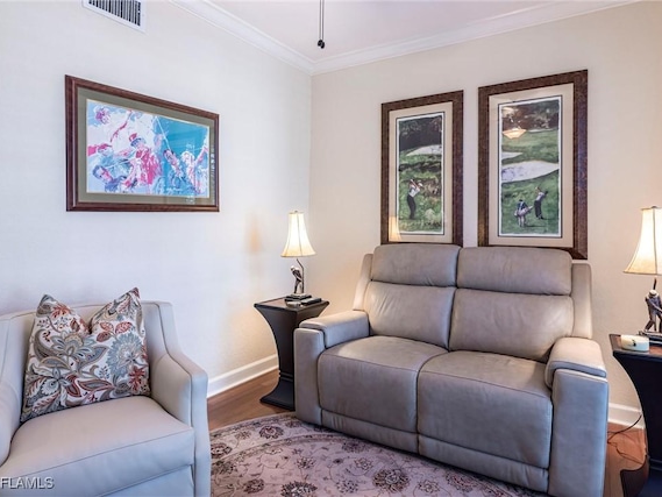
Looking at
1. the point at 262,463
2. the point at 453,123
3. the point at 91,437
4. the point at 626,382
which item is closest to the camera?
the point at 91,437

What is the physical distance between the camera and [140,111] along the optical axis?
2.59 metres

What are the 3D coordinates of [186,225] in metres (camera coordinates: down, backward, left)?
(-0.16, -2.91, 0.97)

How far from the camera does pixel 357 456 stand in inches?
88.8

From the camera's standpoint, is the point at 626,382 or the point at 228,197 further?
the point at 228,197

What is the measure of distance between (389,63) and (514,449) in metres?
2.92

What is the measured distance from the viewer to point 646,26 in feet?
8.23

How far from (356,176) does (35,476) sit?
2.91 m

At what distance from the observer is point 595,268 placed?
2.68m

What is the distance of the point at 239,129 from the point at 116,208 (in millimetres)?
1149

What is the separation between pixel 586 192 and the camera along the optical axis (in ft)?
8.86

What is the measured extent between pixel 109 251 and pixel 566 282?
2.65m

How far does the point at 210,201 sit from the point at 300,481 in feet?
6.18

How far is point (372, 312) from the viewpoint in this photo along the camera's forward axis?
296cm

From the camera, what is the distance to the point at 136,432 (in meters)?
1.59

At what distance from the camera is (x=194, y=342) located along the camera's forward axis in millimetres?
2966

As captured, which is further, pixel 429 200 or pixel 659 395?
pixel 429 200

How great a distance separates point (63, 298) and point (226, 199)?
1.25m

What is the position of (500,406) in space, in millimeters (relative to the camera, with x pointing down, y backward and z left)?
(721, -1928, -775)

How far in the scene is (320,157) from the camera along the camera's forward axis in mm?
3906

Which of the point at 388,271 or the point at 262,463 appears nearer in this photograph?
the point at 262,463

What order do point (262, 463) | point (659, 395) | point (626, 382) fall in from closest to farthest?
point (659, 395)
point (262, 463)
point (626, 382)

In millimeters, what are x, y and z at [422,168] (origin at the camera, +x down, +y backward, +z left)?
(-632, -3344, -724)
